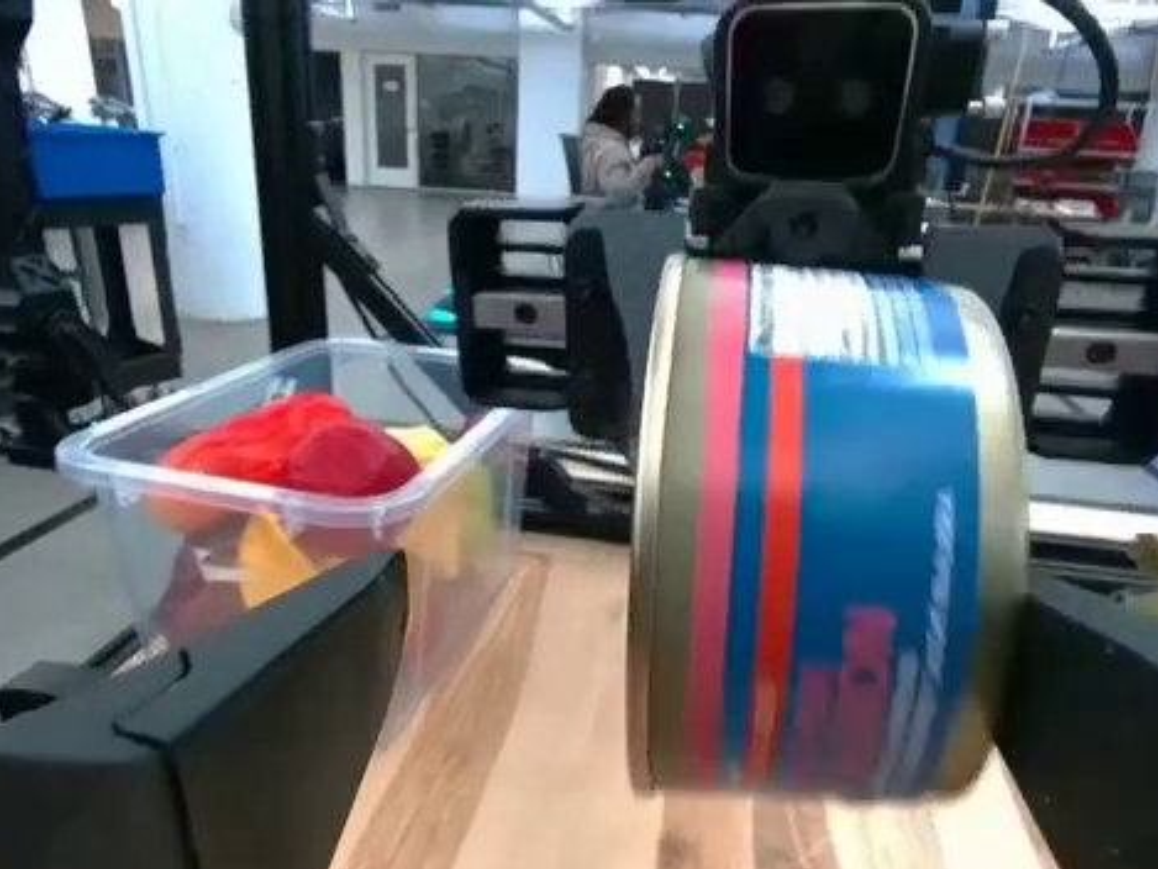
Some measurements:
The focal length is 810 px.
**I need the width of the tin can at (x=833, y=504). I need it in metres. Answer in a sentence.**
A gripper closing on the tin can at (x=833, y=504) needs an opening of about 0.042 metres.

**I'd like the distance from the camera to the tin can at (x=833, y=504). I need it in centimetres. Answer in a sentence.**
From the viewpoint of this photo, the tin can at (x=833, y=504) is 8.6 centimetres away.

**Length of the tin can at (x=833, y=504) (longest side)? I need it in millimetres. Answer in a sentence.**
The length of the tin can at (x=833, y=504) is about 66 millimetres.

